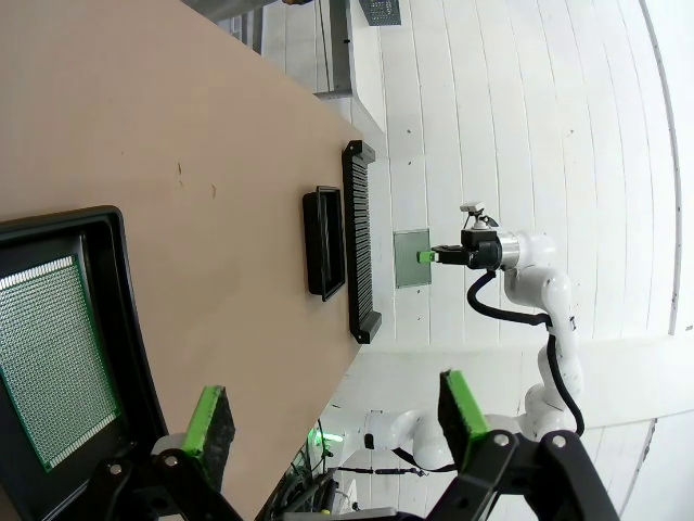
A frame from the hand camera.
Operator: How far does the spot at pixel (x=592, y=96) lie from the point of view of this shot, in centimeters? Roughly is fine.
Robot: roughly 173 cm
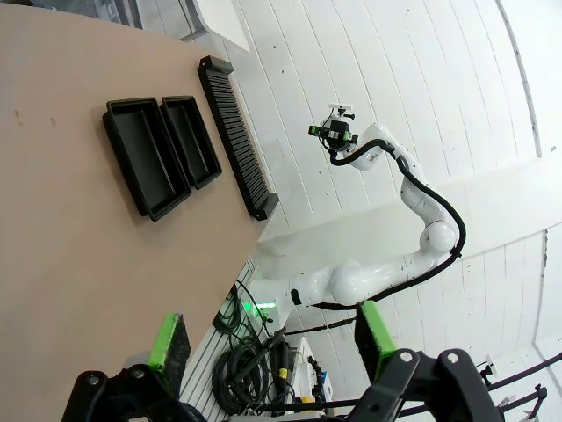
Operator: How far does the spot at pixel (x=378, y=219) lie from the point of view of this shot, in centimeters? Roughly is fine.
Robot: roughly 202 cm
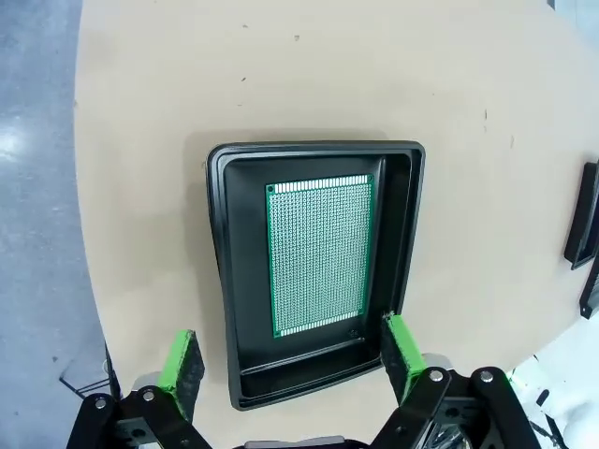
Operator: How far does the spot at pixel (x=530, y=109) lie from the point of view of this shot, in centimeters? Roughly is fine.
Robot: roughly 29 cm
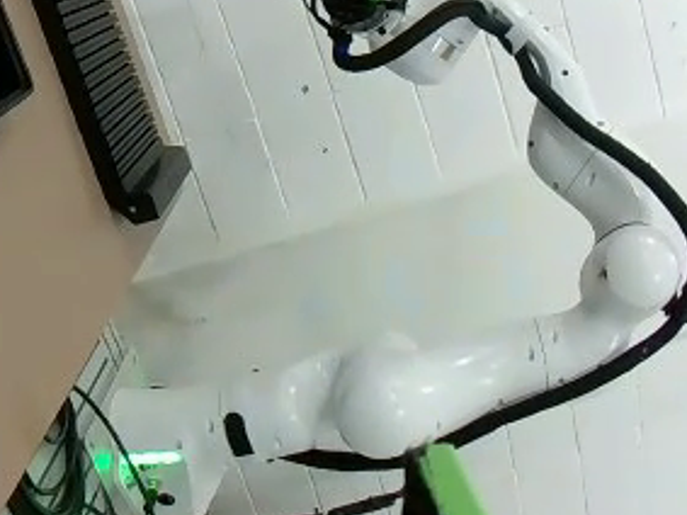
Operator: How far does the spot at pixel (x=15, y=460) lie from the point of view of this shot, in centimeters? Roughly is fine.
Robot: roughly 57 cm
